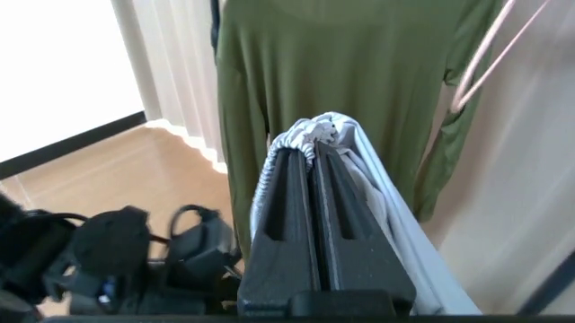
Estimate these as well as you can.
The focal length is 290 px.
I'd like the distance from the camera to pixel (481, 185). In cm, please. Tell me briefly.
Measured from the camera, pixel (481, 185) is 64.8 cm away.
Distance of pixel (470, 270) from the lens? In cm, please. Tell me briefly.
Pixel (470, 270) is at a depth of 78.8 cm.
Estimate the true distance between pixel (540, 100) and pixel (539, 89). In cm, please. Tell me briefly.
Taking depth into account, pixel (540, 100) and pixel (539, 89) are 2.2 cm apart.
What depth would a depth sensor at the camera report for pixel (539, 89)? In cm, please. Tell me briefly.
Pixel (539, 89) appears at a camera distance of 49.5 cm.
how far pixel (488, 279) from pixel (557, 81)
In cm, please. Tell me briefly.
The real-world distance between pixel (488, 279) and pixel (557, 81) is approximately 54.7 cm.
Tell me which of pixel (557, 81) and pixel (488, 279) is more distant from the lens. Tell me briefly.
Out of pixel (557, 81) and pixel (488, 279), the one further from the camera is pixel (488, 279).
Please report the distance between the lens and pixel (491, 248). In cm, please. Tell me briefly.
Pixel (491, 248) lies at roughly 71.1 cm from the camera.
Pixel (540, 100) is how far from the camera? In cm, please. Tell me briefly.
The range from the camera to pixel (540, 100) is 50.3 cm.
